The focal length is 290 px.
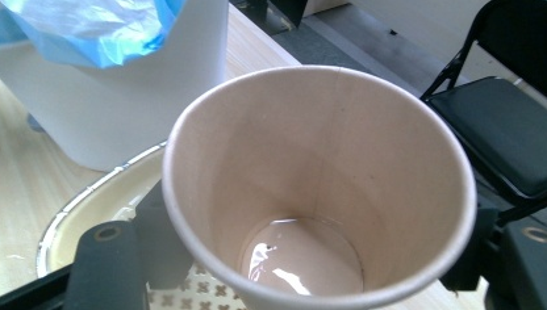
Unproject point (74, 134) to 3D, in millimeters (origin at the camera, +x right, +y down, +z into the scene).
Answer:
(-184, -19, 262)

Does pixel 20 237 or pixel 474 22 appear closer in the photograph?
pixel 20 237

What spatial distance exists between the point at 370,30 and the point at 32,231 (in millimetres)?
2080

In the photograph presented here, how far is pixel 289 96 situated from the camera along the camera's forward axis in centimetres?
10.5

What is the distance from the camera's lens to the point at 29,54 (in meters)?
0.18

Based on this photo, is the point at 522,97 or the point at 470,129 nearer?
the point at 470,129

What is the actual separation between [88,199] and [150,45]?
3.94 inches

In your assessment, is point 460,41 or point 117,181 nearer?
point 117,181

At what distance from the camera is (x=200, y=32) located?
214 millimetres

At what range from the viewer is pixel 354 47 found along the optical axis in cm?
176.6

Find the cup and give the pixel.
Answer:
[325,160]

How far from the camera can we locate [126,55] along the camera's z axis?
0.16m

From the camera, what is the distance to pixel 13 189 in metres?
0.30

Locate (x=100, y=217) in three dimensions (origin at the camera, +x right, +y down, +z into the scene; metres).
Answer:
(-0.111, 0.040, 0.182)

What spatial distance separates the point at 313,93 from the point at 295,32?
1829 mm

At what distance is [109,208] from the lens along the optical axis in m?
0.19

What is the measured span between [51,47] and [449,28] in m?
1.55

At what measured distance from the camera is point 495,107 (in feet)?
2.94
